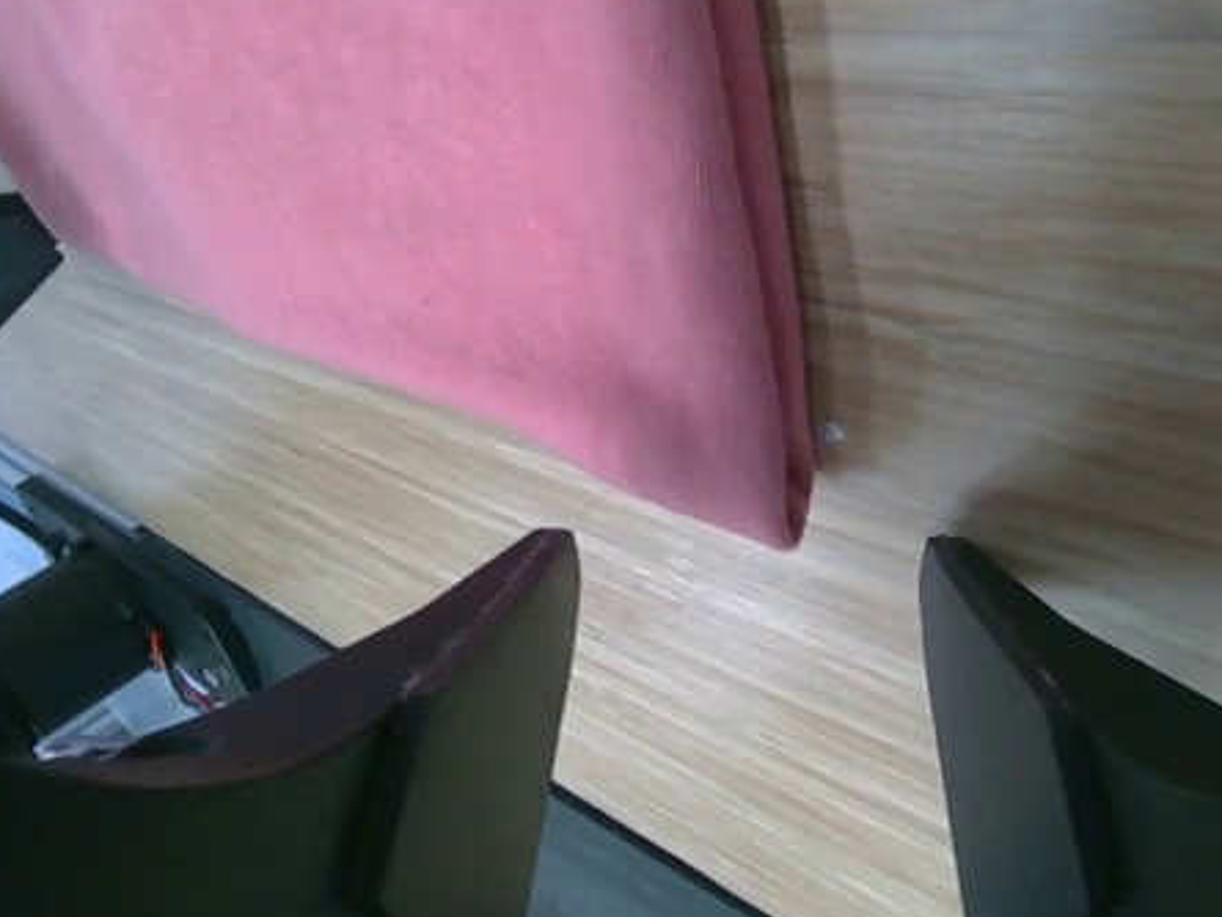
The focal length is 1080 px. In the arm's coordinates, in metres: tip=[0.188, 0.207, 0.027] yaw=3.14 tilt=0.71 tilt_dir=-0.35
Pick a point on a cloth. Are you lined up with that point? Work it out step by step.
Cloth: pixel (378, 56)
Where the gripper would land if lowered vertically: (781, 523)
Offset right in the picture ≈ -0.071 m
Offset up in the picture ≈ 0.054 m
Picture right, in the arm's axes = (cos(yaw), sin(yaw)) = (cos(3.14), sin(3.14)) = (-1.000, 0.002)
Picture up, in the arm's axes = (-sin(yaw), cos(yaw)) = (-0.002, -1.000)
Move = offset right × picture right + offset up × picture up = -0.071 × (-1.000, 0.002) + 0.054 × (-0.002, -1.000) = (0.071, -0.054) m
Goal = tip + move = (0.188, 0.207) + (0.071, -0.054) = (0.259, 0.153) m
Distance to move = √(0.071² + (-0.054)²) = 0.089 m
Lined up (within 0.02 m)? 0.089 ≥ 0.02, so no
